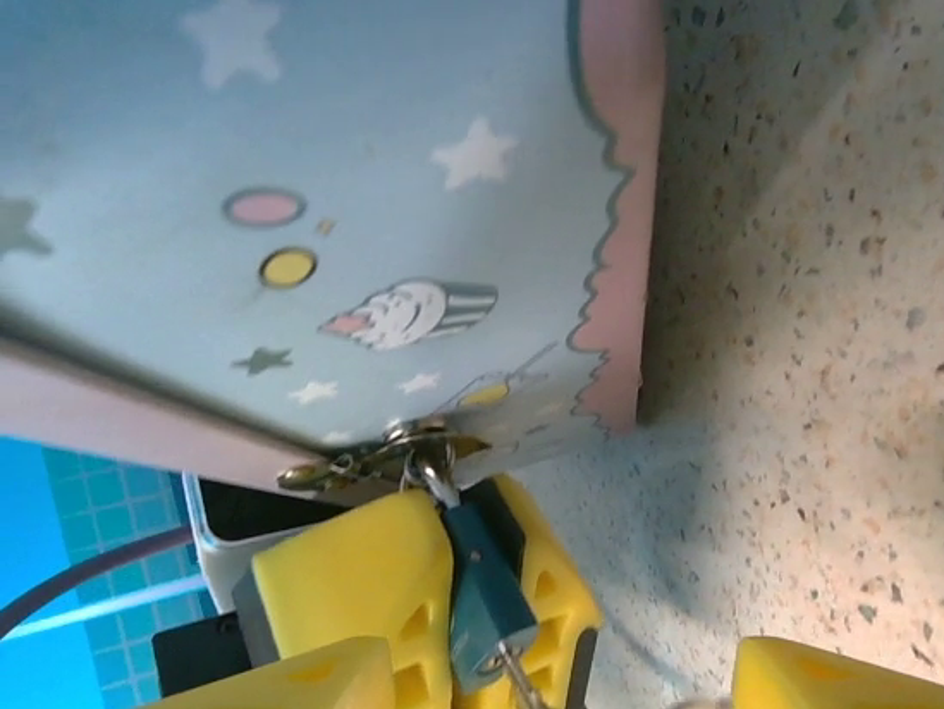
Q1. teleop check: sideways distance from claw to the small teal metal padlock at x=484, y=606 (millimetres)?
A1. Probably 12 millimetres left.

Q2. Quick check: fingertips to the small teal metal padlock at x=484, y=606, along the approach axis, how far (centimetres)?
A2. Something like 1.4 centimetres.

